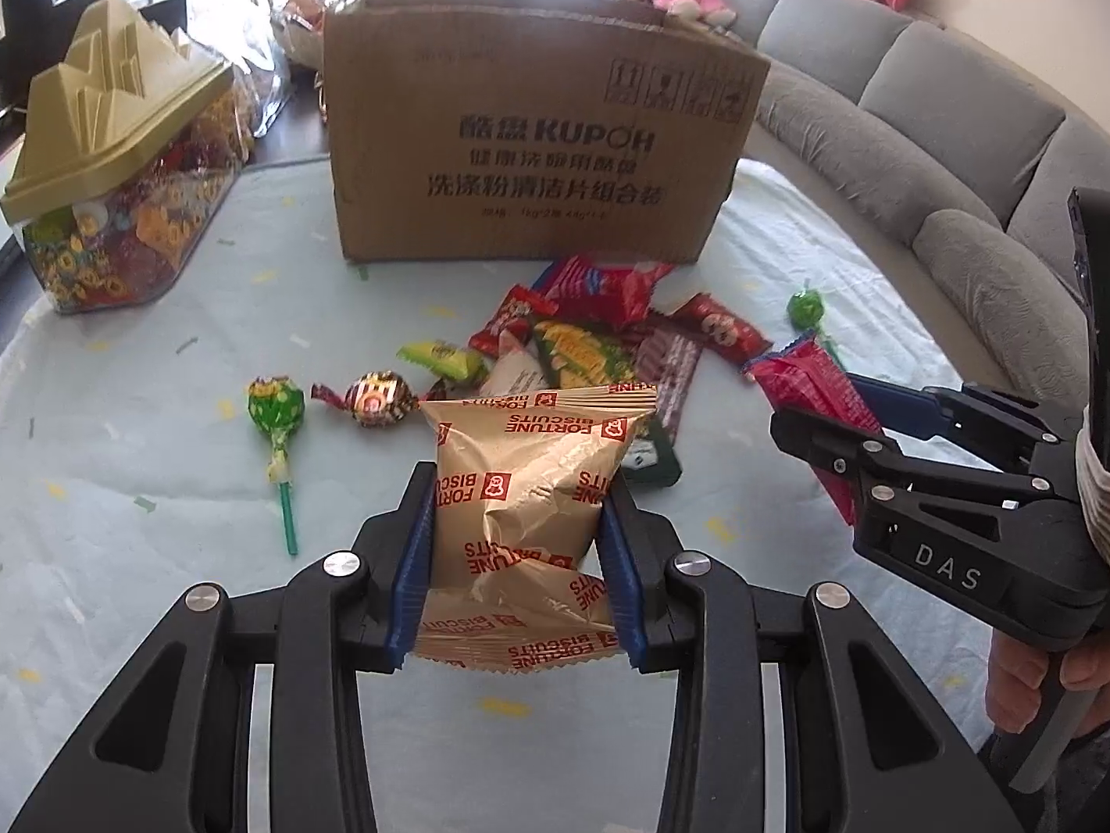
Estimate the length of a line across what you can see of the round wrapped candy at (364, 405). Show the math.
True size ≈ 2.1 cm
Endpoints: (362, 376), (367, 426)
Apparent size = √((367 - 362)² + (426 - 376)²) = 50 px
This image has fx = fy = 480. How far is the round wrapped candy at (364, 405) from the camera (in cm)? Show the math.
Distance from the camera = focal length · true size / apparent size = 480 · 2.1 / 50 = 20.2 cm
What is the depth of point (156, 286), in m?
0.239
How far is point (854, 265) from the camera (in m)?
0.353
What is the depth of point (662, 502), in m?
0.188
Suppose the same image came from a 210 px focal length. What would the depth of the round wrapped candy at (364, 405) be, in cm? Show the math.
Distance from the camera = focal length · true size / apparent size = 210 · 2.1 / 50 = 8.8 cm
